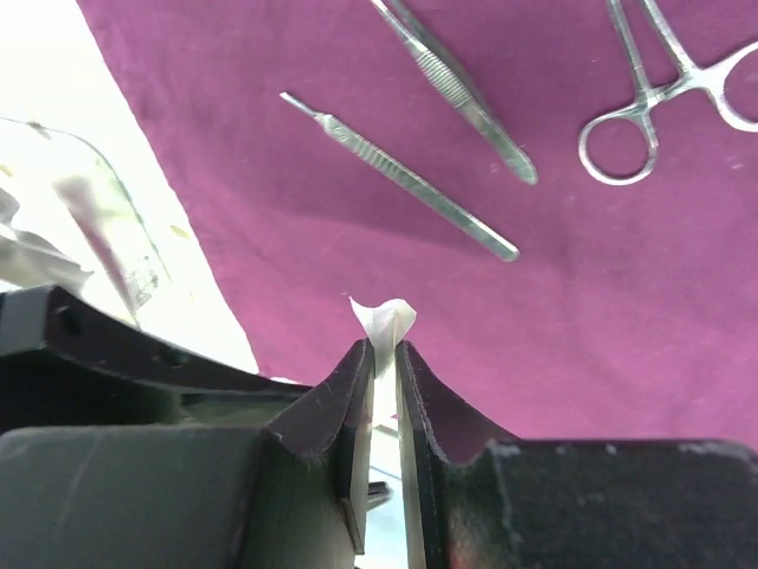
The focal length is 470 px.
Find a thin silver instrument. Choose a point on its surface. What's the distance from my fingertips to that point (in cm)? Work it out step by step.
Where the fingertips would meet: at (384, 348), depth ~ 14.9 cm
Thin silver instrument: at (374, 157), depth ~ 20.5 cm
Ahead = object depth - fingertip depth = 20.5 - 14.9 = 5.6 cm
Right of the fingertips ~ -0.5 cm
Down from the fingertips ~ -7.7 cm
Distance = sqrt(ahead**2 + right**2 + down**2) = sqrt(5.6**2 + (-0.5)**2 + (-7.7)**2) = 9.5 cm
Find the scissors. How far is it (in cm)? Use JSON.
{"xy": [708, 80], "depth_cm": 13.6}
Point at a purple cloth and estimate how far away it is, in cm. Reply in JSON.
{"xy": [617, 331], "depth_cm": 21.9}
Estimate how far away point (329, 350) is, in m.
0.339
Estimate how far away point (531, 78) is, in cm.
15.7
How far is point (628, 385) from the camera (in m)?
0.241
